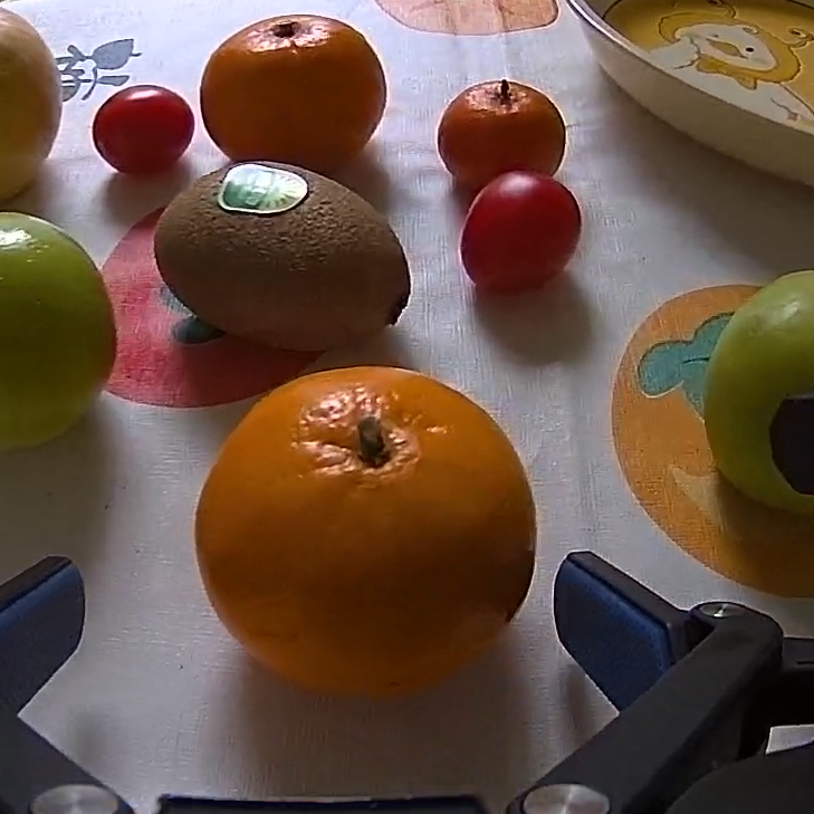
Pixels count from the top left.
Suppose a robot drags the kiwi a little to the right. Relative to the image, is that toward the centre or away from the centre? -> toward the centre
If the kiwi and the green fruit near (2, 336) swapped places, which one would move leftward in the picture, the green fruit near (2, 336) or the kiwi? -> the kiwi
Would shoving the green fruit near (2, 336) leftward bring it closer to the middle of the picture? -> no
